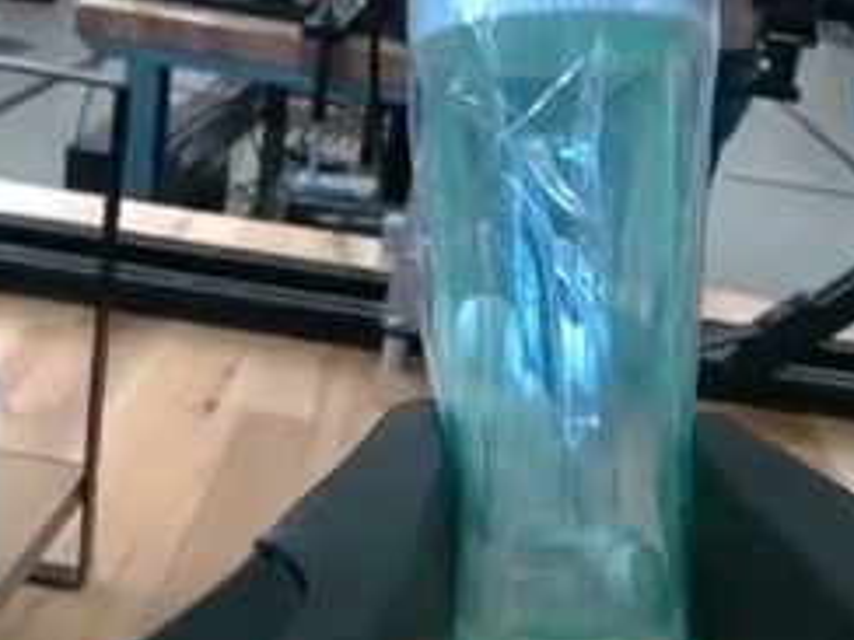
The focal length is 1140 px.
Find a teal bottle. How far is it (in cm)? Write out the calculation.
Location: (565, 295)
Edge pixels: (421, 311), (698, 311)
Span in the image = 698 - 421 = 277 px
Real span: about 2.4 cm
Distance = focal length * real span / span in the image = 1140 * 2.4 / 277 = 9.9 cm
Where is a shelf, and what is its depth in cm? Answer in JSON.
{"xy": [40, 529], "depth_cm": 34.8}
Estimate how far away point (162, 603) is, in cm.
39.3
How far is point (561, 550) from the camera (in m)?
0.093
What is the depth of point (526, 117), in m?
0.095
